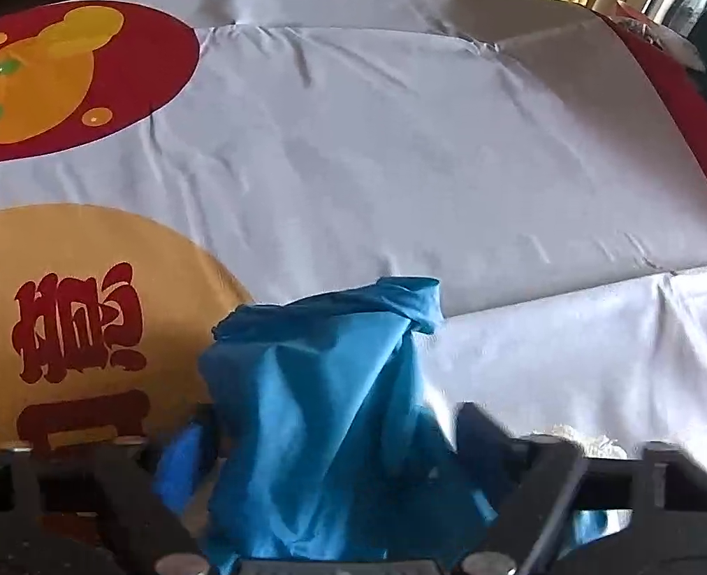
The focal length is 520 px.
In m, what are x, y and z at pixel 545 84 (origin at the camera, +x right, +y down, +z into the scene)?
(0.173, -0.181, 0.423)

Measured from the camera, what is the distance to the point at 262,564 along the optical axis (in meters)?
0.06

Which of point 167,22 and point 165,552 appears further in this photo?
point 167,22

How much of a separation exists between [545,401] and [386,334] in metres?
0.11

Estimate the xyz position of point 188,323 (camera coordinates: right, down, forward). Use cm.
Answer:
(-6.7, 1.5, 20.6)

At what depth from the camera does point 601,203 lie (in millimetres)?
337

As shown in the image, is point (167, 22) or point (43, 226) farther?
point (167, 22)

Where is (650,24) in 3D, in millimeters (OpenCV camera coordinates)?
(346, -302, 478)

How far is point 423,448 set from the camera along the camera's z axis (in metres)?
0.14

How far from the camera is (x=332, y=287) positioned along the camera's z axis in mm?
236

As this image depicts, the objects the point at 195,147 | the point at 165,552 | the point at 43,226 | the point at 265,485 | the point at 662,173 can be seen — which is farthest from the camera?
the point at 662,173

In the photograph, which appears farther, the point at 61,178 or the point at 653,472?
the point at 61,178

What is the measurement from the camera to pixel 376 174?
0.955ft

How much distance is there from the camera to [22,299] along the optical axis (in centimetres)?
19.2

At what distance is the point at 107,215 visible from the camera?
9.05 inches

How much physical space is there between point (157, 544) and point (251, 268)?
0.18 m

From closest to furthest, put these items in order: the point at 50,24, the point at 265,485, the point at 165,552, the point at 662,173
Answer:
1. the point at 165,552
2. the point at 265,485
3. the point at 50,24
4. the point at 662,173

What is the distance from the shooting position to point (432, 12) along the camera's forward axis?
0.47 m

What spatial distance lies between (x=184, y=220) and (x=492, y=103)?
10.27 inches

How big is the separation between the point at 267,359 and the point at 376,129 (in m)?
0.22

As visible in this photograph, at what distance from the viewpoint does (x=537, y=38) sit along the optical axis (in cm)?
44.0

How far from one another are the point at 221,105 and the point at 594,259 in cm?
24.6

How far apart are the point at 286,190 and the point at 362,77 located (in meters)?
0.14
